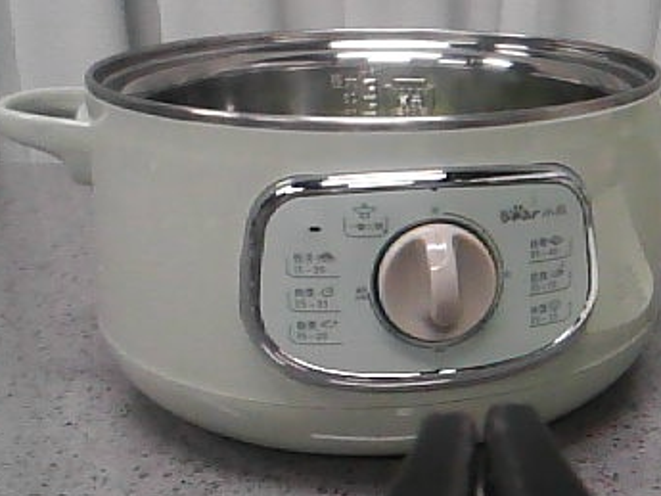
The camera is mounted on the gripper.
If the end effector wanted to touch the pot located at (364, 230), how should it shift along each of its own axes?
3.1 cm left; 3.7 cm down; 18.0 cm forward
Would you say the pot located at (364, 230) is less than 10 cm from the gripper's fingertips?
No
